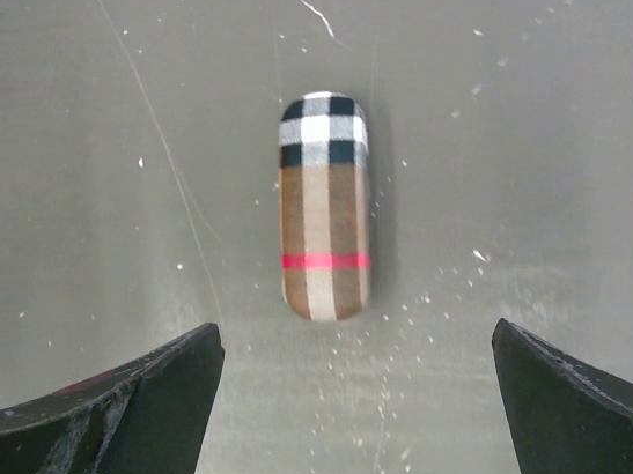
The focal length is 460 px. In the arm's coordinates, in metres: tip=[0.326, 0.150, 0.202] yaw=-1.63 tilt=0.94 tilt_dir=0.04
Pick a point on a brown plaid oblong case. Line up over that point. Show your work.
Brown plaid oblong case: at (322, 126)
Going straight down, the gripper lands at: (395, 312)
Error right in the picture ≈ -0.048 m
Error up in the picture ≈ 0.126 m
Picture right, in the arm's axes = (cos(yaw), sin(yaw)) = (cos(-1.63), sin(-1.63)) = (-0.059, -0.998)
Picture up, in the arm's axes = (-sin(yaw), cos(yaw)) = (0.998, -0.059)
Move = error right × picture right + error up × picture up = -0.048 × (-0.059, -0.998) + 0.126 × (0.998, -0.059) = (0.129, 0.040) m
Target = tip + move = (0.326, 0.150) + (0.129, 0.040) = (0.455, 0.190) m
Distance to move = √(0.129² + 0.040²) = 0.135 m
Lined up before the move (within 0.02 m)? 0.135 ≥ 0.02, so no
